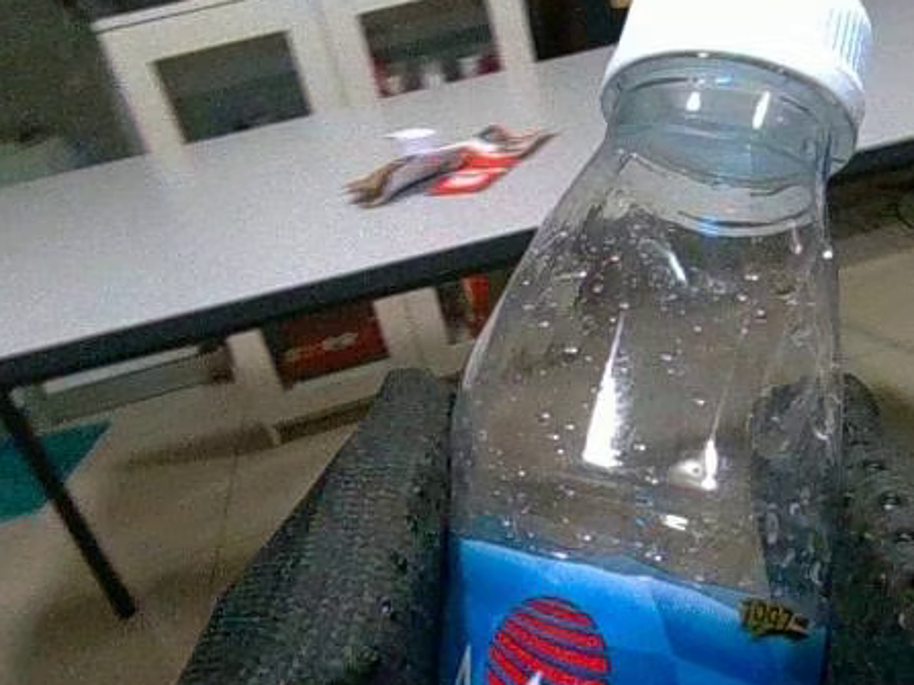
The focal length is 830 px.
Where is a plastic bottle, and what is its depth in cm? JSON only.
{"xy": [647, 422], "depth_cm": 7.4}
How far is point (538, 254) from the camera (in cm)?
8.8
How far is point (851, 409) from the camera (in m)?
0.087
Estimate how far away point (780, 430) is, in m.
0.075
